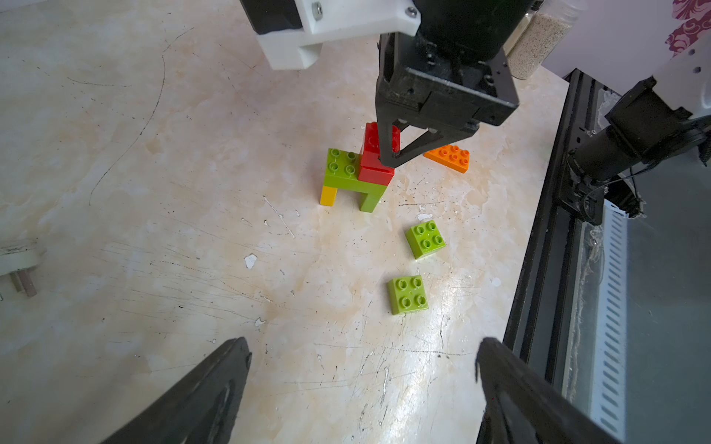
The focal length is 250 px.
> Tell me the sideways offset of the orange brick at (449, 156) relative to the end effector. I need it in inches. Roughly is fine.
5 right
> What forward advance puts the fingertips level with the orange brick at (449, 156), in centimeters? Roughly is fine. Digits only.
29
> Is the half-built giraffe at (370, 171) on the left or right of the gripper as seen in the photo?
right
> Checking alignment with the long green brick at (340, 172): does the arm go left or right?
left
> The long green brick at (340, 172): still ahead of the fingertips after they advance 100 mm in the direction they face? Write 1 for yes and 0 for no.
1
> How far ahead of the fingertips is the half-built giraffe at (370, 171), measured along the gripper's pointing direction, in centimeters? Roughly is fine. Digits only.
16
